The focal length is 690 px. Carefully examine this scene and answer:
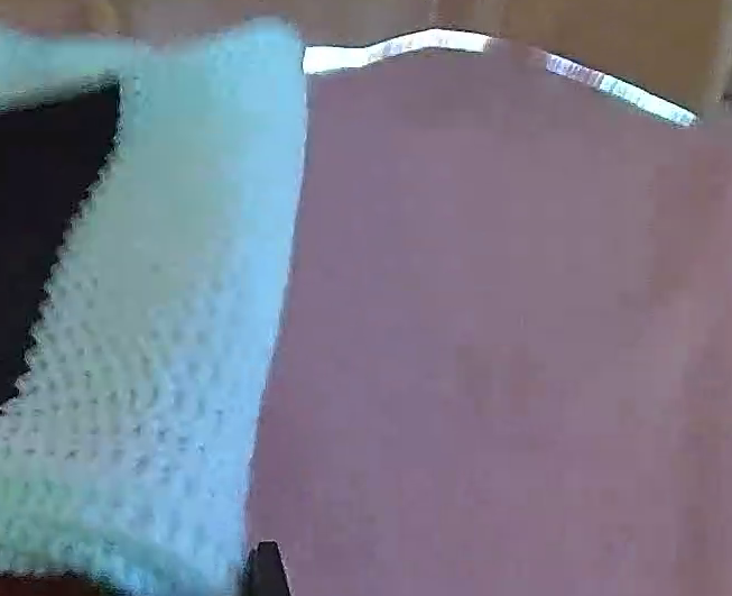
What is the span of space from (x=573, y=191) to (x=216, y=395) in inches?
6.64

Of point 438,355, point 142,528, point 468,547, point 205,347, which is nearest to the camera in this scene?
point 142,528

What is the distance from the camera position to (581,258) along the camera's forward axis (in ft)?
0.710

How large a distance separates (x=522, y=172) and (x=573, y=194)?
0.020 metres

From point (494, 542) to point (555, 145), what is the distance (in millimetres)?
156

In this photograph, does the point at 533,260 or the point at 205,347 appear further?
the point at 533,260

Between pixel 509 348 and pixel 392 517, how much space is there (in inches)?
2.39

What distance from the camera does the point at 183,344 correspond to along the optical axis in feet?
0.382

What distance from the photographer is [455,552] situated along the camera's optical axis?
152mm

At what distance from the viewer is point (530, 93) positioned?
0.252 m

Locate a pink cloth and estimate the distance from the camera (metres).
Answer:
(637, 430), 0.177 metres

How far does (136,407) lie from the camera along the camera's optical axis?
0.106 meters

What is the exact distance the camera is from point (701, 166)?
253mm

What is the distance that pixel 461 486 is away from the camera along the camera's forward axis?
16.3 cm

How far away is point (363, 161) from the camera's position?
0.238m

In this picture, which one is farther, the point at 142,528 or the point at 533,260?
the point at 533,260

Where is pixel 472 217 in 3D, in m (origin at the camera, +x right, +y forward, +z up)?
(0.035, 0.224, 0.026)

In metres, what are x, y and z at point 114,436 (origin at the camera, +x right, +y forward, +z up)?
(-0.039, 0.102, -0.022)
